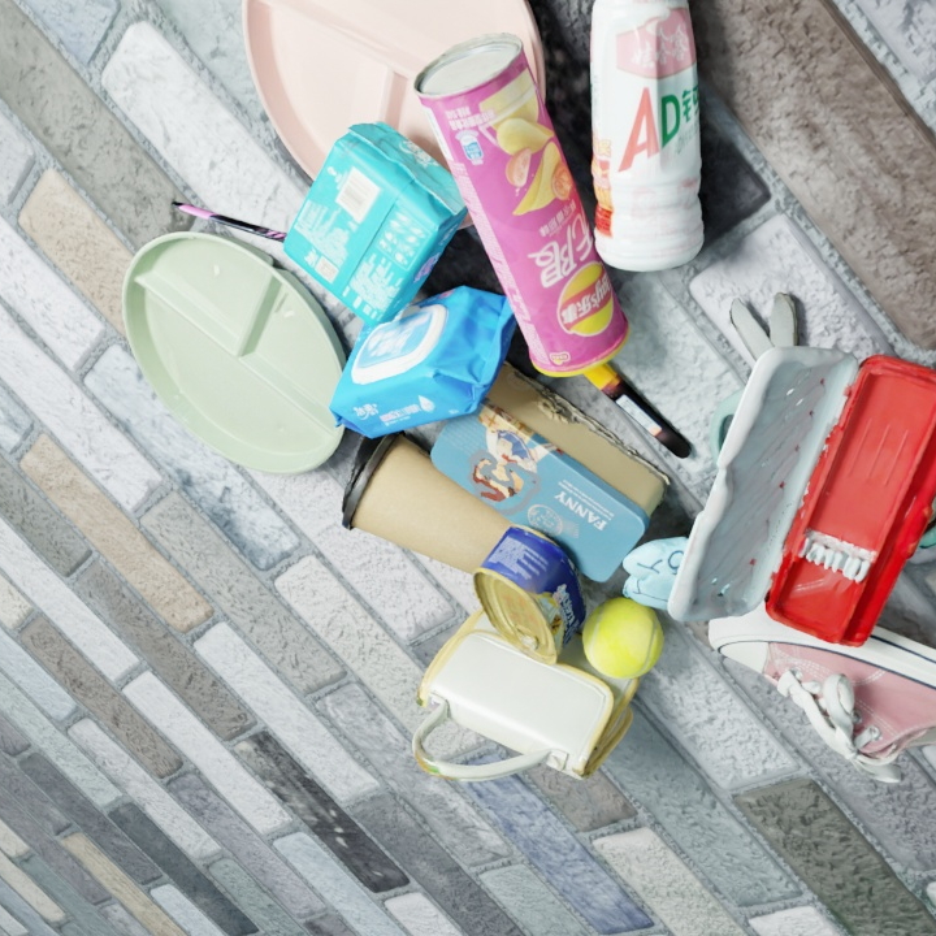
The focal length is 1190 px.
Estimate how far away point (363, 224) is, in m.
0.793
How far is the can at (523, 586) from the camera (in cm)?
93.6
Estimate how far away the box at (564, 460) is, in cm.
90.1
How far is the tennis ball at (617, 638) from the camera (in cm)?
96.3
